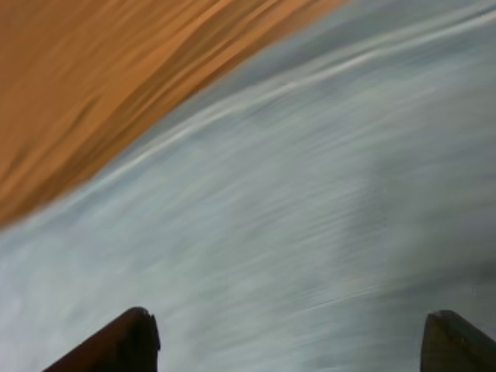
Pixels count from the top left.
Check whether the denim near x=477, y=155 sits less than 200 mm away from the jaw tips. yes
